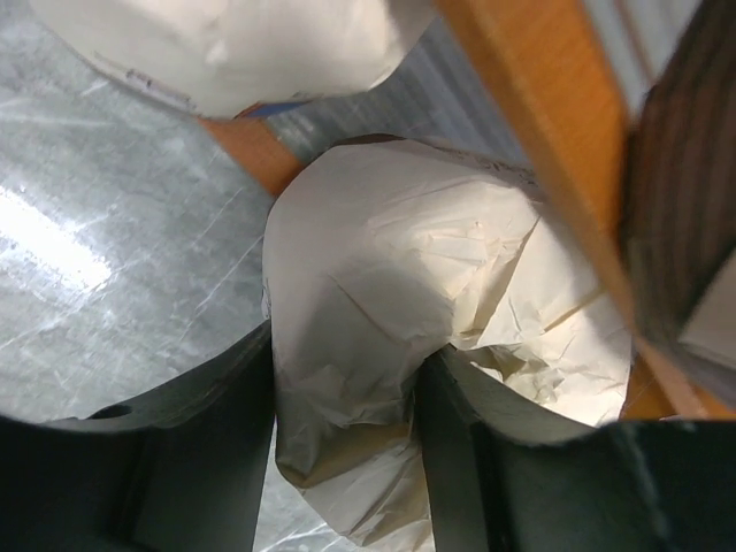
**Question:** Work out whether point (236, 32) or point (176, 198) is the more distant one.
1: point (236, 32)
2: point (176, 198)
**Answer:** 2

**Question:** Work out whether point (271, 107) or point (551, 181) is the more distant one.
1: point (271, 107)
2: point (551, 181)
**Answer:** 1

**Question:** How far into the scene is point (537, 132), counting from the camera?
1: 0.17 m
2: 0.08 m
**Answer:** 2

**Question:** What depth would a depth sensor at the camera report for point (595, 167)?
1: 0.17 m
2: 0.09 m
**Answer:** 2

